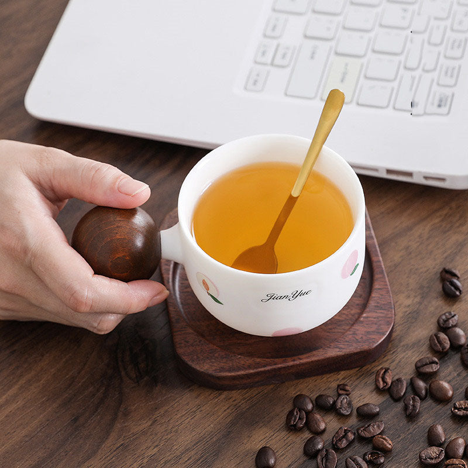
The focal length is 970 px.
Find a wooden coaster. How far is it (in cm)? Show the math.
Position in the image: (278, 353)
Edges: (173, 341), (392, 322)
Apparent size = sqrt((392 - 173)**2 + (341 - 322)**2) = 220 px
Physical size ~ 11.9 cm
Distance = focal length * physical size / apparent size = 970 * 11.9 / 220 = 52.5 cm
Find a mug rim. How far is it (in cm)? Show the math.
Position in the image: (286, 274)
Edges: (177, 205), (365, 207)
Apparent size = sqrt((365 - 177)**2 + (207 - 205)**2) = 188 px
Physical size ~ 9.4 cm
Distance = focal length * physical size / apparent size = 970 * 9.4 / 188 = 48.5 cm
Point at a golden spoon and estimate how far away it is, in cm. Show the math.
Position in the image: (266, 249)
Edges: (254, 272), (341, 93)
Apparent size = sqrt((341 - 254)**2 + (272 - 93)**2) = 199 px
Physical size ~ 10.5 cm
Distance = focal length * physical size / apparent size = 970 * 10.5 / 199 = 51.2 cm
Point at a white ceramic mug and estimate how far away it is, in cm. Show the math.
Position in the image: (259, 289)
Edges: (231, 141), (298, 331)
Apparent size = sqrt((298 - 231)**2 + (331 - 141)**2) = 201 px
Physical size ~ 10.2 cm
Distance = focal length * physical size / apparent size = 970 * 10.2 / 201 = 49.2 cm
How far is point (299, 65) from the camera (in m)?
0.629
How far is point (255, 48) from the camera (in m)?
0.647
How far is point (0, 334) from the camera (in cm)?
55.3
